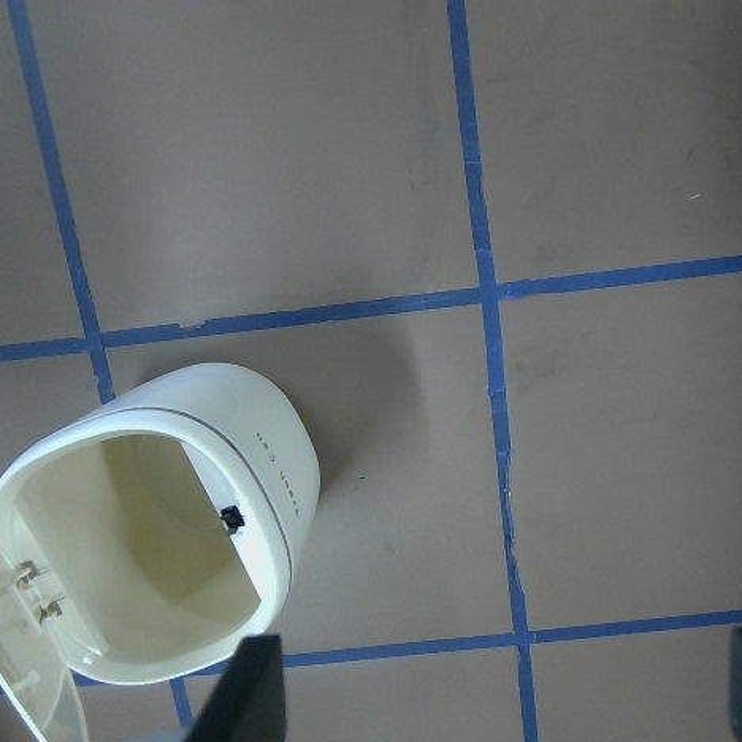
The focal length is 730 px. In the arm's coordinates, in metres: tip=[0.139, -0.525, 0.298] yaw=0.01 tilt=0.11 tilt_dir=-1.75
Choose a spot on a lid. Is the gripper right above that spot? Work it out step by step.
Lid: pixel (19, 650)
Going straight down, the gripper lands at: (478, 376)
Offset right in the picture: about -0.201 m
Offset up in the picture: about -0.086 m
Picture right, in the arm's axes = (cos(yaw), sin(yaw)) = (cos(0.01), sin(0.01)) = (1.000, 0.010)
Picture up, in the arm's axes = (-sin(yaw), cos(yaw)) = (-0.010, 1.000)
Move = offset right * picture right + offset up * picture up = -0.201 * (1.000, 0.010) + (-0.086) * (-0.010, 1.000) = (-0.200, -0.088) m
Goal = tip + move = (0.139, -0.525) + (-0.200, -0.088) = (-0.061, -0.613) m
Distance to move = sqrt((-0.200)^2 + (-0.088)^2) = 0.219 m
Lined up (within 0.02 m)? 0.219 >= 0.02, so no
